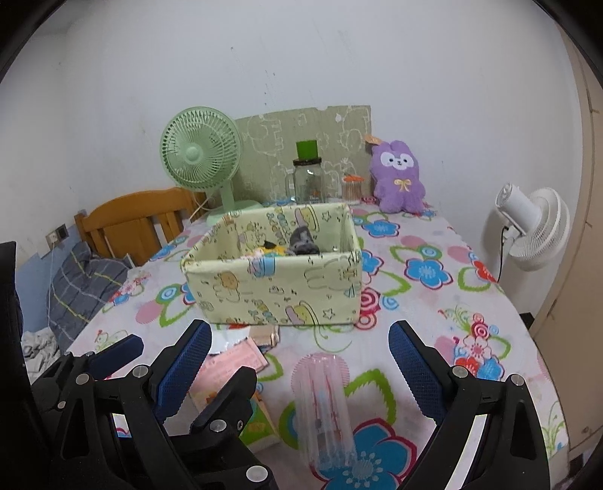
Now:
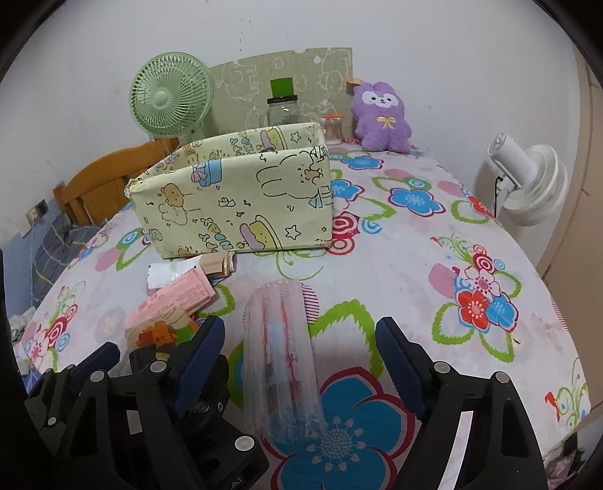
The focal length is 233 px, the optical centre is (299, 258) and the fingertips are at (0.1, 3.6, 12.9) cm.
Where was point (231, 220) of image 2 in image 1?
[279, 303]
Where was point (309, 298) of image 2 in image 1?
[343, 367]
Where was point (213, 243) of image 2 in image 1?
[260, 317]
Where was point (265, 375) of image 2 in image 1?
[315, 427]
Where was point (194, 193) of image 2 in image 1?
[248, 280]
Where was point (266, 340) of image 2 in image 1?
[316, 403]
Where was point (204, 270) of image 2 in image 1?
[255, 342]
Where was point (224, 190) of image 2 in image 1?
[275, 281]
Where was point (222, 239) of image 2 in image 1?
[269, 316]
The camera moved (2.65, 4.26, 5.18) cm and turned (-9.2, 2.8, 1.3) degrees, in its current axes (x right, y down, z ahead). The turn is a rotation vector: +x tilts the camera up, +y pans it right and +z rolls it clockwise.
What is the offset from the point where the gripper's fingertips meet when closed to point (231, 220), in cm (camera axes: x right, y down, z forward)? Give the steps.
In image 1: (279, 303)
Lens distortion: small
Without the rotation = (279, 303) rotated by (9.2, -2.8, -1.3) degrees = (269, 266)
Shift in y = 266 - 220 = 46 px
Pixels from centre = 266 - 258 = 8 px
Depth = (focal length · move down - pixels from centre · move ahead) / shift = (233 · 4.26 - 8 · 5.18) / 46 = (992.58 - 41.44) / 46 = 951.14 / 46 = 20.7 cm
Right of the camera ≈ -6.3 cm
Down from the camera ≈ -3.5 cm
Offset = (right, down, depth) - fingertips = (-6.3, -3.5, 20.7) - (0.1, 3.6, 12.9) = (-6.4, -7.1, 7.8) cm
Between the fingers? no
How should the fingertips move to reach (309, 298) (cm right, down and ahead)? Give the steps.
In image 1: (343, 367)
Lens distortion: too large to triangulate
Estimated depth ≈ 17.8 cm
Right of the camera = (x - centre x) · depth / focal length = (309 - 299) · 17.8 / 233 = 0.8 cm
Down from the camera = (y - centre y) · depth / focal length = (298 - 258) · 17.8 / 233 = 3.1 cm
Offset = (right, down, depth) - fingertips = (0.8, 3.1, 17.8) - (0.1, 3.6, 12.9) = (0.7, -0.5, 4.9) cm
Between the fingers? no
